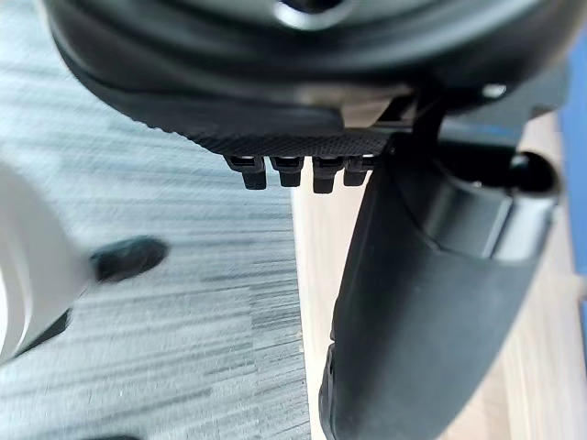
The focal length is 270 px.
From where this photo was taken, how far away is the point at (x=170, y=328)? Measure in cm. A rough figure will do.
52cm.
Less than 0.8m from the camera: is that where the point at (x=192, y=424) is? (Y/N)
Y.
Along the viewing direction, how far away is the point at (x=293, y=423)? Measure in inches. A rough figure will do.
24in.
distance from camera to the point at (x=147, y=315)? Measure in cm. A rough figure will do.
51cm.
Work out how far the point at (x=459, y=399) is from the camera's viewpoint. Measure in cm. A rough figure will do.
6cm.
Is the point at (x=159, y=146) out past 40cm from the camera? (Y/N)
Y.
